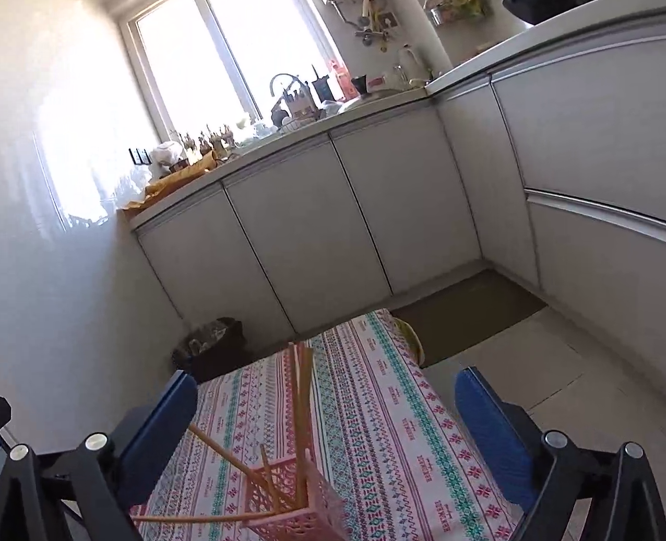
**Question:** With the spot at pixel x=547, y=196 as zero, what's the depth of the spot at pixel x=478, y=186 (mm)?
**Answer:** 348

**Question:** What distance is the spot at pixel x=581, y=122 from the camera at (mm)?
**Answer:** 425

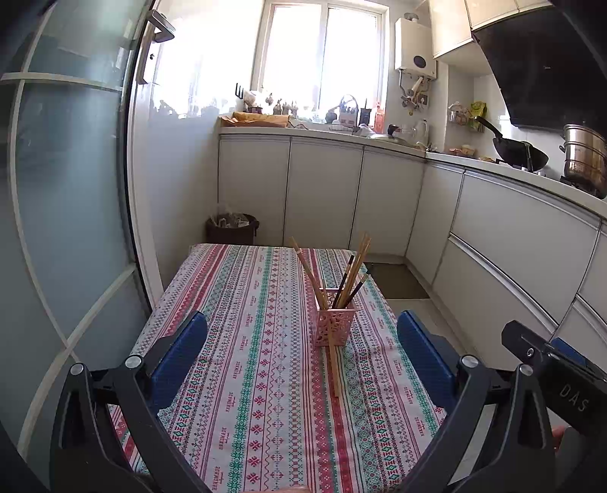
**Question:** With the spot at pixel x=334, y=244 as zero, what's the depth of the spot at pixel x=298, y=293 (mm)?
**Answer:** -792

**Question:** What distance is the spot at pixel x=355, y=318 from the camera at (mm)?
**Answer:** 540

